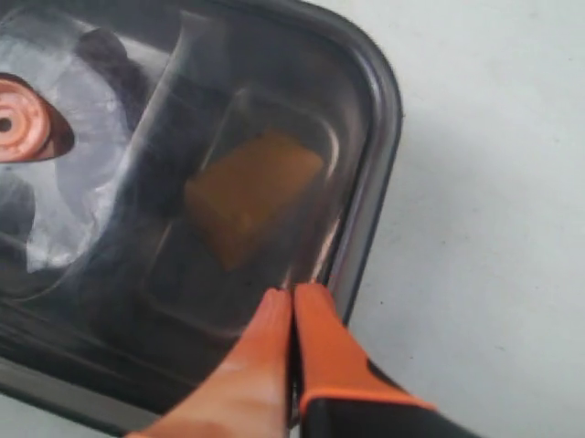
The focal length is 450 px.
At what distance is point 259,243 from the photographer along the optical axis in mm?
212

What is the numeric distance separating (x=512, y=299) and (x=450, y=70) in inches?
4.59

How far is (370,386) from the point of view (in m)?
0.072

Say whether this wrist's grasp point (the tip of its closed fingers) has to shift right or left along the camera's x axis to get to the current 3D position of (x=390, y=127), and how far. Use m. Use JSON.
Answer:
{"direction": "right", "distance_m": 0.033}

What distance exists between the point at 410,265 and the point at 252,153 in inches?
3.64

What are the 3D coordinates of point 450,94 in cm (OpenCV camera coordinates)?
(8.0, -5.3, 22.9)

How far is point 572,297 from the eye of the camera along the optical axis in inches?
8.41

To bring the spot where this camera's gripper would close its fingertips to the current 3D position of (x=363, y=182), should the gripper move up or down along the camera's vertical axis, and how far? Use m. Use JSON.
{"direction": "up", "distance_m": 0.040}

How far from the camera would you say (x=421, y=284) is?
0.704 ft

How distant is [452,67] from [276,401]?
0.208m

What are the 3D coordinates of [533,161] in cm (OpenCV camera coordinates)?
(11.9, -1.8, 22.4)

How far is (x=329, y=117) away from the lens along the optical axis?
21.3 centimetres

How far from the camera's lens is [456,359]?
20.9 centimetres

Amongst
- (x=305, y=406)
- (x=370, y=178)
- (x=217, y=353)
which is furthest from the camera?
(x=217, y=353)

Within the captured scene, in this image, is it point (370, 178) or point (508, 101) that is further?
point (508, 101)

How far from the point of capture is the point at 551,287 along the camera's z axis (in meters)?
0.214

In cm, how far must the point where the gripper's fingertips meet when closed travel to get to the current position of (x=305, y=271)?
9.4

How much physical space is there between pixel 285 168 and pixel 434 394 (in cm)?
12.4

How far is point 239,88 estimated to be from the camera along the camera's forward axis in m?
0.219

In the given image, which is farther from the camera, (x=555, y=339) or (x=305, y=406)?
(x=555, y=339)

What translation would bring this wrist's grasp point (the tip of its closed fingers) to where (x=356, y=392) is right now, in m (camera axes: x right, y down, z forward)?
(0.008, -0.004, -0.050)

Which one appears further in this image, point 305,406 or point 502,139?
point 502,139

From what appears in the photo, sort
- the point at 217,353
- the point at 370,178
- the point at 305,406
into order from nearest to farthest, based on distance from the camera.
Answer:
the point at 305,406, the point at 370,178, the point at 217,353

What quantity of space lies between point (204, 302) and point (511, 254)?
0.148 m

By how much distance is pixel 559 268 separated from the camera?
216 mm

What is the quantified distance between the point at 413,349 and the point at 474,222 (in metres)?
0.068

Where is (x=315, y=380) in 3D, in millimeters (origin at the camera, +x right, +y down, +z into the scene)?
(4, 30, 75)
